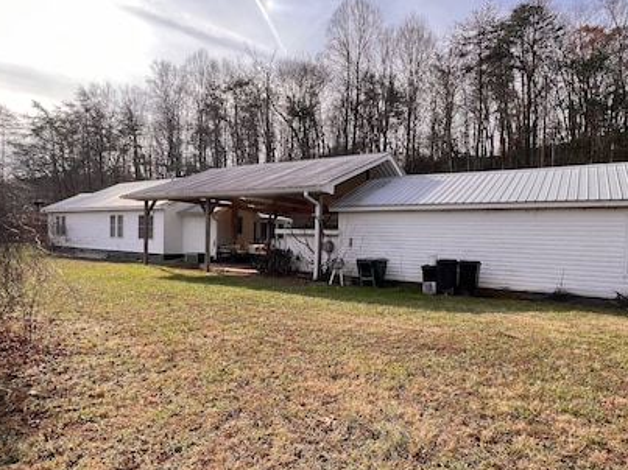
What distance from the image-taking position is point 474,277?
1035 centimetres

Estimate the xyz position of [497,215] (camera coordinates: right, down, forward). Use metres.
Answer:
(4.58, -0.46, 10.38)

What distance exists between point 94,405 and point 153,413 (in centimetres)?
59

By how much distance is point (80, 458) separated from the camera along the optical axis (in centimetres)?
277

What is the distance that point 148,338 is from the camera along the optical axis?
5.62 m

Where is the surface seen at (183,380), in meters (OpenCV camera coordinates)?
(-1.28, 1.44, 4.12)

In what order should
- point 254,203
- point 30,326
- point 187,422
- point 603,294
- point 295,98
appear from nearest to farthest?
point 187,422, point 30,326, point 603,294, point 254,203, point 295,98

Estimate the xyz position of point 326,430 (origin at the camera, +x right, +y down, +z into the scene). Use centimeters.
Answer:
(10, 148, 311)

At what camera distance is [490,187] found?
442 inches

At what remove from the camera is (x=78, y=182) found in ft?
112

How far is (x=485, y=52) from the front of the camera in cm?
2378

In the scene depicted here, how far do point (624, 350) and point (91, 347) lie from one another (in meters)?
6.73

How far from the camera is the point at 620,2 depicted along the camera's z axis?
21.8 m

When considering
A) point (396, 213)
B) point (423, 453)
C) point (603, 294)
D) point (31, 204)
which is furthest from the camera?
point (396, 213)

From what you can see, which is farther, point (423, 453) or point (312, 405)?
point (312, 405)

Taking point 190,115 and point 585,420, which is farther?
point 190,115

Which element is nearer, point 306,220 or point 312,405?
point 312,405

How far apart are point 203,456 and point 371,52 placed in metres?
28.2

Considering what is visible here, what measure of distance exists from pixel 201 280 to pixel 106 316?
5437 millimetres

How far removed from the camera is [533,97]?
23.5 m

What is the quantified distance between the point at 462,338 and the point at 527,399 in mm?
2181

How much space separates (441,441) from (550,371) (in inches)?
88.7

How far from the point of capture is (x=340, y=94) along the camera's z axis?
2828 cm
